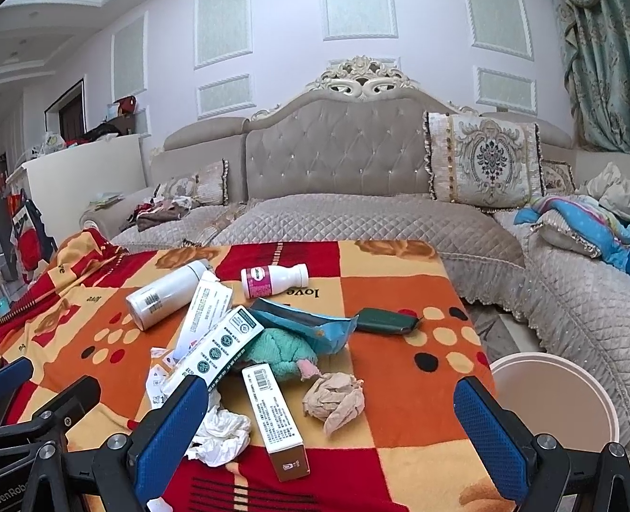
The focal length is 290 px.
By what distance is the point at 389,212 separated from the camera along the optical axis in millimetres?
1134

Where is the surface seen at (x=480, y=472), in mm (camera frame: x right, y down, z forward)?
(139, 176, 164)

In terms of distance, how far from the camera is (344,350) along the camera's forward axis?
13.18 inches

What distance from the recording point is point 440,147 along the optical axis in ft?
4.431

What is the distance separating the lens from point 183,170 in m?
1.911

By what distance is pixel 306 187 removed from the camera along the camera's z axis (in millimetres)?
1698

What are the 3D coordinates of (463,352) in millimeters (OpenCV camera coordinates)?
(174, 108, 296)

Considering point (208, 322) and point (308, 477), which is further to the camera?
point (208, 322)

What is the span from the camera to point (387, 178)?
1.569 meters

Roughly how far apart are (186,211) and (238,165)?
482 millimetres

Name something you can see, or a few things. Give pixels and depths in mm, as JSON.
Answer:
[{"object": "tufted grey headboard", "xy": [347, 148], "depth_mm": 1566}, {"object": "patterned cushion", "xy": [485, 157], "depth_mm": 1268}]

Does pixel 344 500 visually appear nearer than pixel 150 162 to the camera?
Yes

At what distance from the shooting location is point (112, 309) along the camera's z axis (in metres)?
0.514

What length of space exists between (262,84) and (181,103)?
68.5cm

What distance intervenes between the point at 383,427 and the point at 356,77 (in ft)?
6.033

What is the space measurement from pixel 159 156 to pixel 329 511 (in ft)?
7.872

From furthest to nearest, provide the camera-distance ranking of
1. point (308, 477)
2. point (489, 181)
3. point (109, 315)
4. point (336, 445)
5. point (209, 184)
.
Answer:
point (209, 184) → point (489, 181) → point (109, 315) → point (336, 445) → point (308, 477)

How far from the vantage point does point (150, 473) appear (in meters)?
0.055
